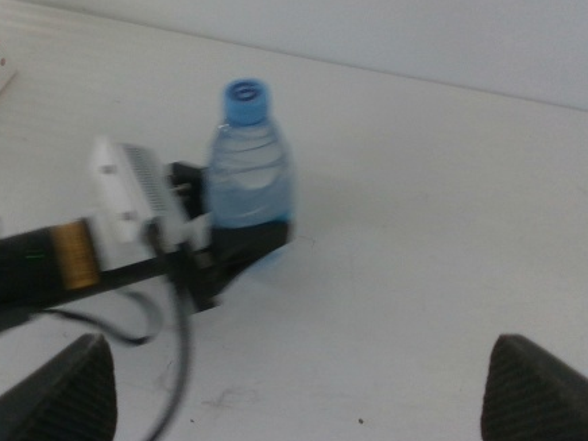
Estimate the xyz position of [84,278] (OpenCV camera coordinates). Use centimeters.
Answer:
(-13.3, 3.7, 38.1)

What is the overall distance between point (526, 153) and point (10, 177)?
1.599 ft

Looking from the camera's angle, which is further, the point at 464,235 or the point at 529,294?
the point at 464,235

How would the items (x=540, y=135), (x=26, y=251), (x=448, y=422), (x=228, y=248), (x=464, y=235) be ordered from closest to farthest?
(x=26, y=251) < (x=228, y=248) < (x=448, y=422) < (x=464, y=235) < (x=540, y=135)

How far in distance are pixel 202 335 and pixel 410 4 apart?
0.351 metres

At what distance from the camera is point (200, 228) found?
43.4 centimetres

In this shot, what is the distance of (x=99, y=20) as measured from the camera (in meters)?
0.707

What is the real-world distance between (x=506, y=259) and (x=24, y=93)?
20.11 inches

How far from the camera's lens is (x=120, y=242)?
38.4cm

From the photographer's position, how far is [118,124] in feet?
2.016

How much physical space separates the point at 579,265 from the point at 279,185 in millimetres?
259

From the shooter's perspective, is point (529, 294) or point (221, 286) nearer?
point (221, 286)

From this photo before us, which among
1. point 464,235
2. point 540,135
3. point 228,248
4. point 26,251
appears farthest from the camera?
point 540,135

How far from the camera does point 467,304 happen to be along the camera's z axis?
1.603 ft

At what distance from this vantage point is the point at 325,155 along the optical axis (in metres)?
0.592

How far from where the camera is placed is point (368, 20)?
0.606m

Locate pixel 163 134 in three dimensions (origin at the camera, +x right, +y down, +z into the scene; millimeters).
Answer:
(-130, -86, 605)

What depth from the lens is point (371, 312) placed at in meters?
0.492

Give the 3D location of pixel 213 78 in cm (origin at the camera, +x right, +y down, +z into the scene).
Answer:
(-8.5, -15.1, 64.6)

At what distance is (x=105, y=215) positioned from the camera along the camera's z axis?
1.288ft

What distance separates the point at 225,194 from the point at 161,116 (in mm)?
253

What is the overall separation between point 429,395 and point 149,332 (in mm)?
219

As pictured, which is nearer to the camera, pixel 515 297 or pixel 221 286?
pixel 221 286
